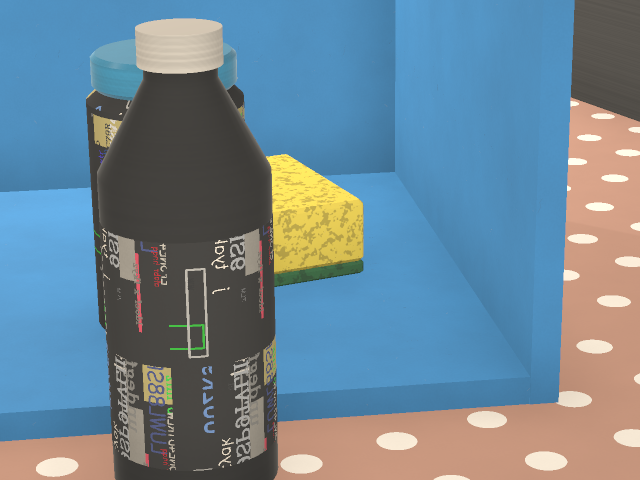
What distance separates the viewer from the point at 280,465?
605 millimetres

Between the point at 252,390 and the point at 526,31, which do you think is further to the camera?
the point at 526,31

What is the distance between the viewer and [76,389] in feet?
2.11

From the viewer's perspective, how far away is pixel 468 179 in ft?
2.44

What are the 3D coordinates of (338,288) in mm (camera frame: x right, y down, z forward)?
(9, 23, 751)

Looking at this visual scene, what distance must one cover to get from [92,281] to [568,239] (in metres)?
0.26

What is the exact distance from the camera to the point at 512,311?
0.67m

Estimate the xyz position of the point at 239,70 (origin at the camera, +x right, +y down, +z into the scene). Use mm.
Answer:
(-45, -96, 901)

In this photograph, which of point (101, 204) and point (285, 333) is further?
point (285, 333)

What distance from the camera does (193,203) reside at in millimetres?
537

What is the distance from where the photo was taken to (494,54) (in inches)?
26.79

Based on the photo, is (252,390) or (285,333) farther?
(285,333)

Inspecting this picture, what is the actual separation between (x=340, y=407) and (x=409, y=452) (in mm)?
42

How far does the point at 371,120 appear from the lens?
3.022 feet

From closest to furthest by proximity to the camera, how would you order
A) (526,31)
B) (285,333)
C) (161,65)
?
(161,65), (526,31), (285,333)

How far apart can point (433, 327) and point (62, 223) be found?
0.24m

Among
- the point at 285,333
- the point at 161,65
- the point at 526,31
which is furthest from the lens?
the point at 285,333

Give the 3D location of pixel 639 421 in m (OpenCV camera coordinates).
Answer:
(0.128, 0.073, 0.638)

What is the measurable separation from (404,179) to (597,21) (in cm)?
27.6

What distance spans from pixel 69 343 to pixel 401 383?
5.85 inches

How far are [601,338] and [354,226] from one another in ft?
0.42

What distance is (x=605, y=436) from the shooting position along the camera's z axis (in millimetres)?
625

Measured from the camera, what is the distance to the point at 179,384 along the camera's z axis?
21.97 inches
